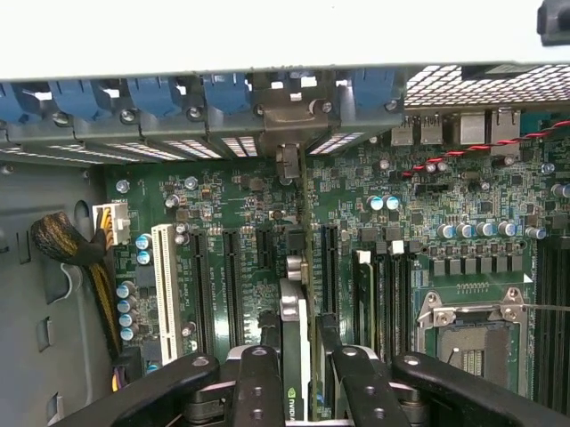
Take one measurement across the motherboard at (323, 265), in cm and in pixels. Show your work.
Physical size ~ 27.9 cm
Endpoints: (115, 266), (541, 264)
Apparent size = sqrt((541 - 115)**2 + (266 - 264)**2) = 426 px
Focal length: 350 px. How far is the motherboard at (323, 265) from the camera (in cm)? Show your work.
Distance from the camera = focal length * physical size / apparent size = 350 * 27.9 / 426 = 22.9 cm
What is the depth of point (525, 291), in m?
0.23
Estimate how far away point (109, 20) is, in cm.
6.5
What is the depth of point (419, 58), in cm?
6.9
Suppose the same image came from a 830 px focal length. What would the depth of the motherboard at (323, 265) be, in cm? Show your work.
Distance from the camera = focal length * physical size / apparent size = 830 * 27.9 / 426 = 54.4 cm
